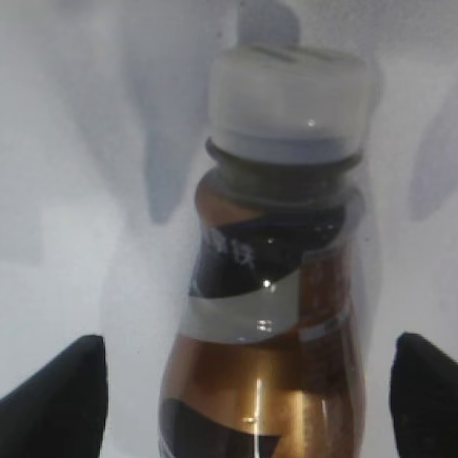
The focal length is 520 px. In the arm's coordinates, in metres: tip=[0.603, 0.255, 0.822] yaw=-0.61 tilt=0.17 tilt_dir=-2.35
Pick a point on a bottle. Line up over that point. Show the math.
Bottle: pixel (262, 411)
Going straight down, the gripper lands at: (250, 371)
Gap right in the image: about 0.003 m
Gap up in the image: about -0.004 m
Image right, in the arm's axes = (cos(yaw), sin(yaw)) = (cos(-0.61), sin(-0.61)) = (0.820, -0.573)
Image up, in the arm's axes = (-sin(yaw), cos(yaw)) = (0.573, 0.820)
Move = gap right * image right + gap up * image up = 0.003 * (0.820, -0.573) + (-0.004) * (0.573, 0.820) = (0.000, -0.005) m
Target = tip + move = (0.603, 0.255) + (0.000, -0.005) = (0.603, 0.250) m
Length of the move = sqrt(0.000^2 + (-0.005)^2) = 0.005 m
Lined up before moving (within 0.02 m)? 0.005 < 0.02, so yes
